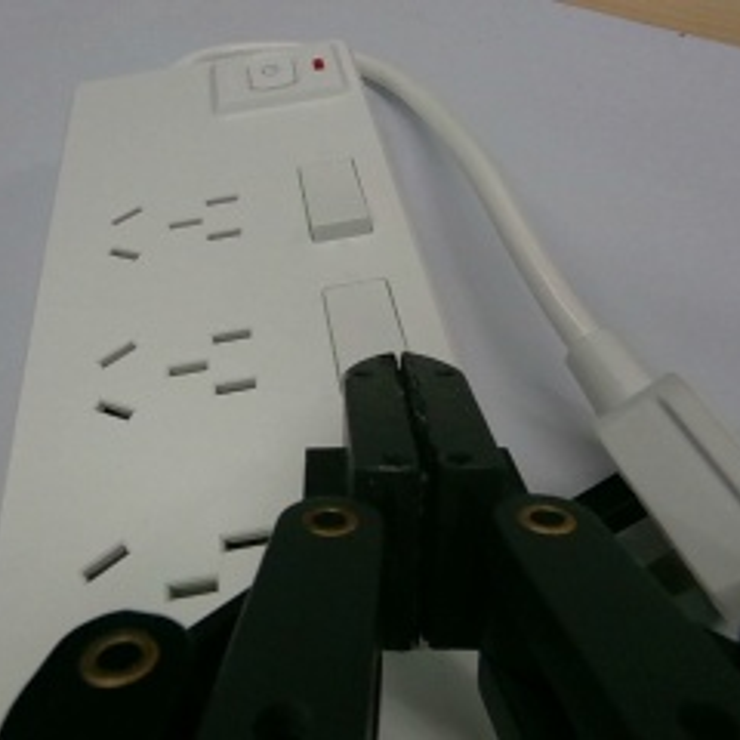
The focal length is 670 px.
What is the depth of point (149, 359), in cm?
13.2
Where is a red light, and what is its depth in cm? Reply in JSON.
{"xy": [319, 63], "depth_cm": 19.2}
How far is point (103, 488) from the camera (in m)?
0.116
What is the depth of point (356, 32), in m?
0.259
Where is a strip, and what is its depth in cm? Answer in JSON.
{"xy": [152, 356], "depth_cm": 13.3}
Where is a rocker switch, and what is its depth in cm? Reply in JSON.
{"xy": [362, 328], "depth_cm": 13.1}
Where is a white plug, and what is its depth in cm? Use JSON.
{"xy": [707, 476], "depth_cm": 9.7}
